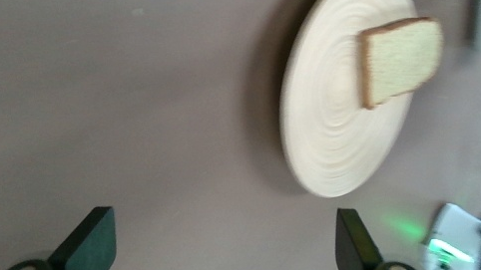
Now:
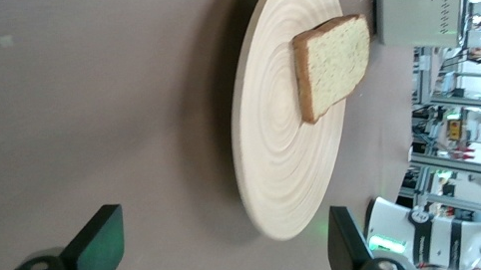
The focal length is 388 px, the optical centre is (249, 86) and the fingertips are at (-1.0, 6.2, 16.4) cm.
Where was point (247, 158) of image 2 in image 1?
[295, 123]
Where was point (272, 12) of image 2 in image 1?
[336, 8]
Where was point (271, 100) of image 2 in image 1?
[330, 81]
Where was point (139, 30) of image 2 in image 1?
[223, 13]
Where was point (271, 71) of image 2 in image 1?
[333, 57]
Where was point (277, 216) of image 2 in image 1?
[320, 177]
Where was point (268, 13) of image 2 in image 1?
[331, 9]
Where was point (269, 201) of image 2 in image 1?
[314, 164]
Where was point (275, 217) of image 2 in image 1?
[318, 178]
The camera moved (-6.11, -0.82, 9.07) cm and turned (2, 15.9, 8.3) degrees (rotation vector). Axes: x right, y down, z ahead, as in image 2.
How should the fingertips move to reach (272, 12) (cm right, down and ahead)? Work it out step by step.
Match in image 1: (336, 8)
Lens distortion: small
With the camera's turn undone = (336, 8) rotated by (-2, -15.9, -8.3) degrees = (216, 20)
Parallax in x = 216 - 272 = -56 px
Pixels from centre = 216 - 249 = -33 px
Depth = (focal length · move right - pixels from centre · move ahead) / parallax = (388 · (-6.11) - (-33) · 9.07) / (-56) = (-2370.68 - (-299.31)) / (-56) = -2071.37 / (-56) = 37.0 cm
Right of the camera = (x - centre x) · depth / focal length = (272 - 249) · 37.0 / 388 = 2.2 cm
Down from the camera = (y - centre y) · depth / focal length = (12 - 86) · 37.0 / 388 = -7.1 cm
Offset = (right, down, depth) - fingertips = (2.2, -7.1, 37.0) - (-1.0, 6.2, 16.4) = (3.2, -13.3, 20.6) cm
Between the fingers? no
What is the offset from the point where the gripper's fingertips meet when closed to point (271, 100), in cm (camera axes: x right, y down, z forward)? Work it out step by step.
Match in image 1: (330, 81)
Lens distortion: small
With the camera's turn undone = (330, 81) rotated by (-2, -15.9, -8.3) degrees = (221, 91)
Parallax in x = 221 - 271 = -50 px
Pixels from centre = 221 - 249 = -28 px
Depth = (focal length · move right - pixels from centre · move ahead) / parallax = (388 · (-6.11) - (-28) · 9.07) / (-50) = (-2370.68 - (-253.96)) / (-50) = -2116.72 / (-50) = 42.3 cm
Right of the camera = (x - centre x) · depth / focal length = (271 - 249) · 42.3 / 388 = 2.4 cm
Down from the camera = (y - centre y) · depth / focal length = (100 - 86) · 42.3 / 388 = 1.5 cm
Offset = (right, down, depth) - fingertips = (2.4, 1.5, 42.3) - (-1.0, 6.2, 16.4) = (3.4, -4.7, 25.9) cm
Between the fingers? no
